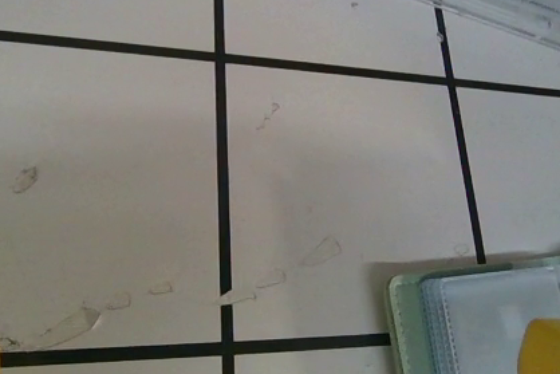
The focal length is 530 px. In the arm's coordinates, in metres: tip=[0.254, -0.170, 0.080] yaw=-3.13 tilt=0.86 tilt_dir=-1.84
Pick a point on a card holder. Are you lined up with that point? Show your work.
Card holder: at (480, 350)
Spot straight below the gripper: (179, 345)
Gap right in the picture ≈ 0.098 m
Gap up in the picture ≈ -0.002 m
Picture right, in the arm's axes = (cos(yaw), sin(yaw)) = (cos(-3.13), sin(-3.13)) = (-1.000, -0.012)
Picture up, in the arm's axes = (-sin(yaw), cos(yaw)) = (0.012, -1.000)
Move = gap right × picture right + gap up × picture up = 0.098 × (-1.000, -0.012) + (-0.002) × (0.012, -1.000) = (-0.098, 0.001) m
Goal = tip + move = (0.254, -0.170) + (-0.098, 0.001) = (0.156, -0.169) m
Length of the move = √((-0.098)² + 0.001²) = 0.098 m
Lined up (within 0.02 m)? 0.098 ≥ 0.02, so no
